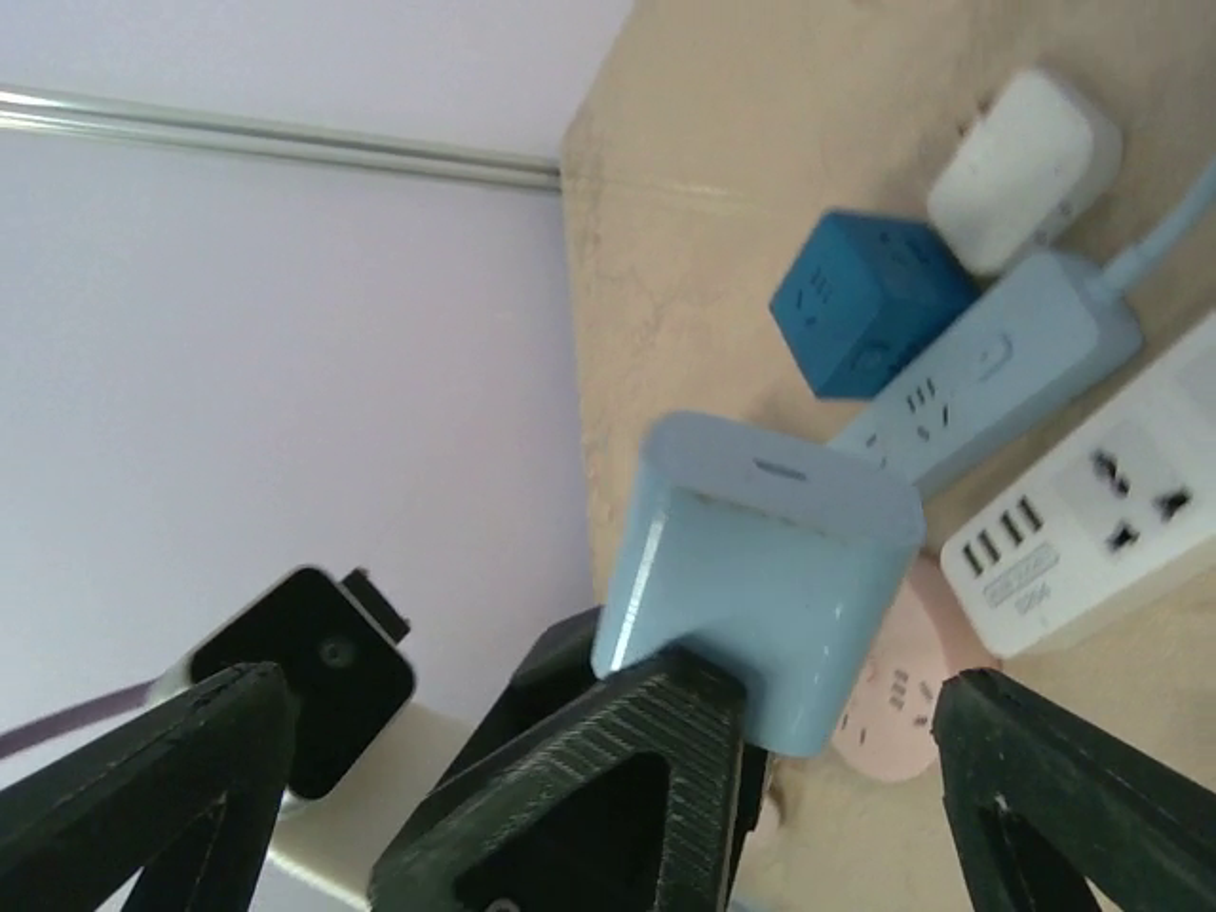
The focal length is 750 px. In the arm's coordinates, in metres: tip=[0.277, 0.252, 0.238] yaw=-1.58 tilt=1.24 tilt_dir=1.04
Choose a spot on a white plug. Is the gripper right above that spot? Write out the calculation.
White plug: pixel (1040, 156)
Spot straight below the gripper: (835, 684)
Offset right in the image: about -0.100 m (measured parallel to the ground, though from here the point appears right of the landing spot)
Offset up in the image: about 0.147 m
Image right, in the arm's axes = (cos(yaw), sin(yaw)) = (cos(-1.58), sin(-1.58)) = (-0.009, -1.000)
Image up, in the arm's axes = (-sin(yaw), cos(yaw)) = (1.000, -0.009)
Move = offset right * image right + offset up * image up = -0.100 * (-0.009, -1.000) + 0.147 * (1.000, -0.009) = (0.148, 0.099) m
Goal = tip + move = (0.277, 0.252) + (0.148, 0.099) = (0.425, 0.351) m
Length of the move = sqrt(0.148^2 + 0.099^2) = 0.178 m
Lined up (within 0.02 m)? 0.178 >= 0.02, so no
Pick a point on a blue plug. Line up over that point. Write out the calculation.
Blue plug: pixel (876, 285)
Spot straight below the gripper: (835, 684)
Offset right in the image: about -0.140 m (measured parallel to the ground, though from here the point appears right of the landing spot)
Offset up in the image: about 0.105 m
Image right, in the arm's axes = (cos(yaw), sin(yaw)) = (cos(-1.58), sin(-1.58)) = (-0.009, -1.000)
Image up, in the arm's axes = (-sin(yaw), cos(yaw)) = (1.000, -0.009)
Move = offset right * image right + offset up * image up = -0.140 * (-0.009, -1.000) + 0.105 * (1.000, -0.009) = (0.106, 0.139) m
Goal = tip + move = (0.277, 0.252) + (0.106, 0.139) = (0.383, 0.391) m
Length of the move = sqrt(0.106^2 + 0.139^2) = 0.175 m
Lined up already (within 0.02 m)? 0.175 >= 0.02, so no
